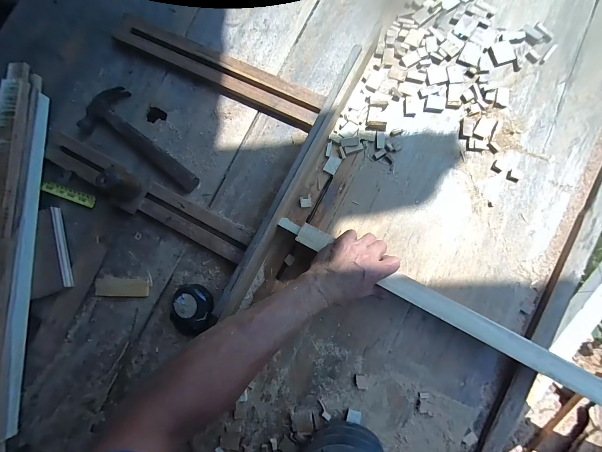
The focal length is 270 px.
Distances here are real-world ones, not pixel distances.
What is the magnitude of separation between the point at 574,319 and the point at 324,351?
1.963ft

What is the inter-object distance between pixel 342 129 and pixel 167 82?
0.368 m

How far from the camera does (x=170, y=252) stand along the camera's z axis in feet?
1.649

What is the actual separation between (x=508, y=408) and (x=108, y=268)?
705mm

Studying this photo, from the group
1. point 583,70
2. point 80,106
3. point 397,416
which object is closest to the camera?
point 397,416

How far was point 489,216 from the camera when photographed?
450 mm

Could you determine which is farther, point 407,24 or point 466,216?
point 407,24

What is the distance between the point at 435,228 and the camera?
0.459 metres

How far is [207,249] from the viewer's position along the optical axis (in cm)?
48.9

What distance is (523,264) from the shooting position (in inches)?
17.09

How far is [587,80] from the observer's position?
1.549ft

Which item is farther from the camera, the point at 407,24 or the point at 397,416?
the point at 407,24

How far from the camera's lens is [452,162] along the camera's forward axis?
468 mm

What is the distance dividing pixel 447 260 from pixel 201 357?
0.387 metres

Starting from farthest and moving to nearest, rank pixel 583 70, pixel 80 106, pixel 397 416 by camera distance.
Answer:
pixel 80 106 > pixel 583 70 > pixel 397 416

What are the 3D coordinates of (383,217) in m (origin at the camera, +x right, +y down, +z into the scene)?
(0.142, -0.015, 0.468)

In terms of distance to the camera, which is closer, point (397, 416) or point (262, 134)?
point (397, 416)

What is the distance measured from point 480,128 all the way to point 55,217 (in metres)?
0.792

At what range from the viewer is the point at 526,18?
19.57 inches

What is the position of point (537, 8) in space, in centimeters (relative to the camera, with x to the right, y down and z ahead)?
(43.5, -40.0, 49.9)

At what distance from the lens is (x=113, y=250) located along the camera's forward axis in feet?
1.692

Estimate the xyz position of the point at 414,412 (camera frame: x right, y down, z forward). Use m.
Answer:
(0.176, 0.287, 0.424)

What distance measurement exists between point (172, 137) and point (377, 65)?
0.411m
